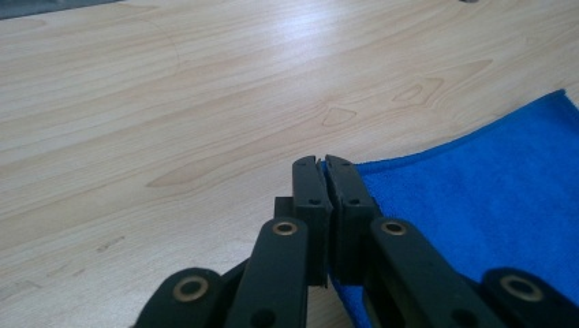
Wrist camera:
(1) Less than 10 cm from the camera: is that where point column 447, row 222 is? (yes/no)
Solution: No
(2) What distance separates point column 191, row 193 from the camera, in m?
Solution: 0.182 m
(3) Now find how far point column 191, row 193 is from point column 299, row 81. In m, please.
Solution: 0.124 m
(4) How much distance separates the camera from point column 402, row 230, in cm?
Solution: 7.2 cm
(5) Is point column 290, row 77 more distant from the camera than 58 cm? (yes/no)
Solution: No
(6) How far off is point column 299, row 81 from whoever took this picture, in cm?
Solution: 24.0 cm
